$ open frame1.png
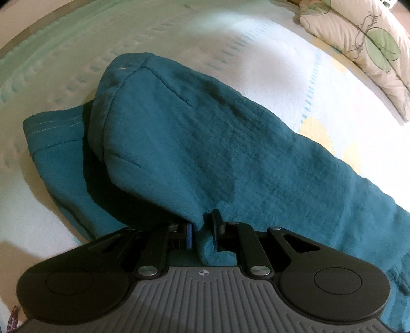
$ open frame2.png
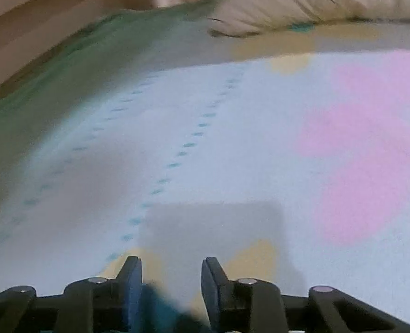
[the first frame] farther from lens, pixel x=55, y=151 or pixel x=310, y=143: Pixel x=310, y=143
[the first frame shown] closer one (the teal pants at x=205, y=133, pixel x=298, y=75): The teal pants at x=205, y=133
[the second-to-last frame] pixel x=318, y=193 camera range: 16 centimeters
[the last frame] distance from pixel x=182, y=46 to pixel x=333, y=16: 28 centimeters
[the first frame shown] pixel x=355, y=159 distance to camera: 22 centimeters
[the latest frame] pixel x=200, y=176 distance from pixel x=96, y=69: 48 centimeters
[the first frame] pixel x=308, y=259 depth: 6 centimeters
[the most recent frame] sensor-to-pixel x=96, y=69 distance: 68 centimeters
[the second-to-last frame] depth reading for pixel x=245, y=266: 6 centimeters
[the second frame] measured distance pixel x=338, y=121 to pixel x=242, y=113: 10 centimeters
